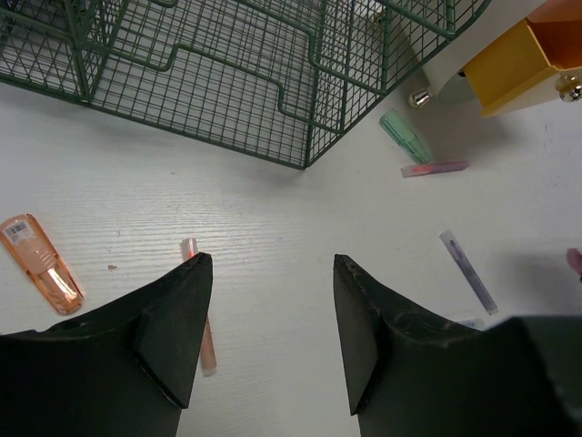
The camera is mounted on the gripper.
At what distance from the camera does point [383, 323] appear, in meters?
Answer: Around 0.077 m
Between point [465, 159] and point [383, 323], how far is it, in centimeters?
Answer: Around 50.6 cm
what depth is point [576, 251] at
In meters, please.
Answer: Around 0.509 m
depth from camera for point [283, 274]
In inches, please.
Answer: Around 14.1 in
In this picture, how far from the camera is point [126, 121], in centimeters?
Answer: Around 33.8 cm
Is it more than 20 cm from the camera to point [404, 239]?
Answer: Yes
